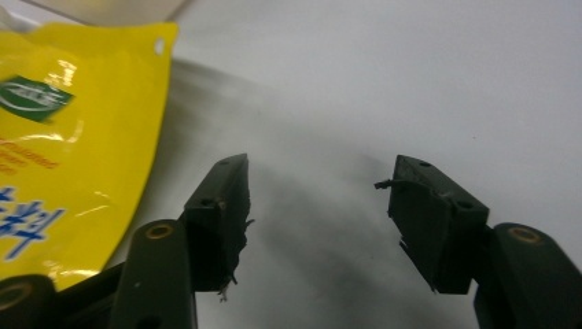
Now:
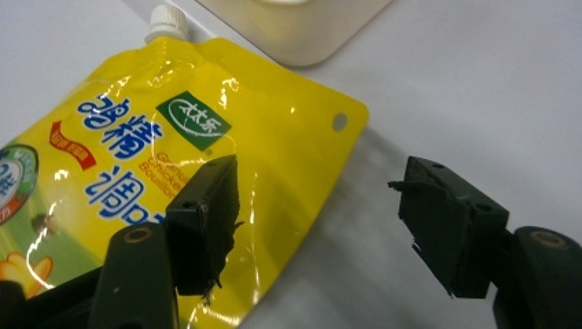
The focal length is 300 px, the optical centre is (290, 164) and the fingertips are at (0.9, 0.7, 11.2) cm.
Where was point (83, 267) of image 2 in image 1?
out of view
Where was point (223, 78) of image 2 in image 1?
[57, 57]
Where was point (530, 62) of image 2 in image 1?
out of view
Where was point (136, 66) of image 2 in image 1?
out of view
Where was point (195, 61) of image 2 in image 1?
[24, 47]
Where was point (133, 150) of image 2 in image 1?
out of view
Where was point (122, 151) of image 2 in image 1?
out of view
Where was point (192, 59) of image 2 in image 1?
[21, 46]
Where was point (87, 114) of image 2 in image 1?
out of view
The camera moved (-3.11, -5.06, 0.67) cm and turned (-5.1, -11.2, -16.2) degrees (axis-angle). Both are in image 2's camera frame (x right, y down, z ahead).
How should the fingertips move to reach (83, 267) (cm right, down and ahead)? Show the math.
Same point in image 1: out of view, so can't triangulate
Depth by eye ≈ 11.8 cm
Right of the camera ≈ -8.3 cm
Down from the camera ≈ 4.2 cm
From the fingertips = (right, down, depth) - fingertips = (-8.3, 4.2, 11.8) - (0.9, 0.7, 11.2) = (-9.2, 3.5, 0.6) cm
Between the fingers? no
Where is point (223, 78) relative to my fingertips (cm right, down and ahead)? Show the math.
Same point in image 1: (57, 57)
Lens distortion: small
Corrected for the turn = (57, 57) rotated by (5.1, 11.2, 16.2) degrees = (170, -10)
Shift in y = -10 - 78 = -88 px
Pixels from centre = -10 - 164 = -174 px
Depth = (focal length * move down - pixels from centre * move ahead) / shift = (300 * (-5.06) - (-174) * 0.67) / (-88) = (-1518 - (-116.58)) / (-88) = -1401.42 / (-88) = 15.9 cm
Right of the camera = (x - centre x) * depth / focal length = (223 - 290) * 15.9 / 300 = -3.6 cm
Down from the camera = (y - centre y) * depth / focal length = (78 - 164) * 15.9 / 300 = -4.6 cm
From the fingertips = (right, down, depth) - fingertips = (-3.6, -4.6, 15.9) - (0.9, 0.7, 11.2) = (-4.5, -5.3, 4.7) cm
Between the fingers? no
